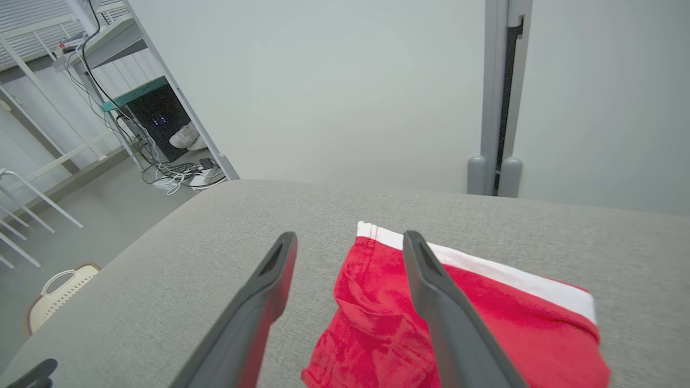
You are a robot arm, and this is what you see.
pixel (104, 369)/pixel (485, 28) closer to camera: Pixel (104, 369).
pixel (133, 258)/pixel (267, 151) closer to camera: Pixel (133, 258).
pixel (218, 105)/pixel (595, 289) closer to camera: Pixel (595, 289).
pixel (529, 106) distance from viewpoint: 507 mm.
